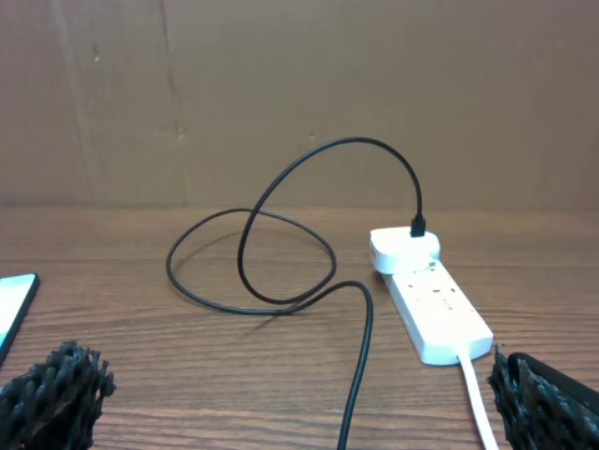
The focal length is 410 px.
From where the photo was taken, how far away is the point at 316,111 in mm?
571

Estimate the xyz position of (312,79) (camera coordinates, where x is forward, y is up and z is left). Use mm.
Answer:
(552, 198, -18)

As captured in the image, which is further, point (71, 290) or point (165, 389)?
point (71, 290)

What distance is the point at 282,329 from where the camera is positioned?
37.8 centimetres

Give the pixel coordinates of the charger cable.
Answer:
[360,356]

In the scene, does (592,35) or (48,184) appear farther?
(48,184)

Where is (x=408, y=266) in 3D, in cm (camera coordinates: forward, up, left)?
(41.7, -4.3, -11.3)

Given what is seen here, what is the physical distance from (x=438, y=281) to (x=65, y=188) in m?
0.569

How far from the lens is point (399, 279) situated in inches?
16.18

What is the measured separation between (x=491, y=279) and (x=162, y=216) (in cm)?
45.2

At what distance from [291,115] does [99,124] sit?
0.281m

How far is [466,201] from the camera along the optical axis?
0.621 m

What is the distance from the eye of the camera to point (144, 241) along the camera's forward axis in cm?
53.5

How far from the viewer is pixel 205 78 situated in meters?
0.556

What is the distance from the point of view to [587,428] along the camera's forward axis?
6.8 centimetres

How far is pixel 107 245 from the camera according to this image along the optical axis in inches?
20.65

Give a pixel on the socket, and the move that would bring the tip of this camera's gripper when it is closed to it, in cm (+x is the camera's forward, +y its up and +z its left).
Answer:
(431, 300), offset (28.3, -3.6, -12.2)

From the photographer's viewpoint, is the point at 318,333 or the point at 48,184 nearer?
the point at 318,333

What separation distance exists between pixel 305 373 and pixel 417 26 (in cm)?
44.6
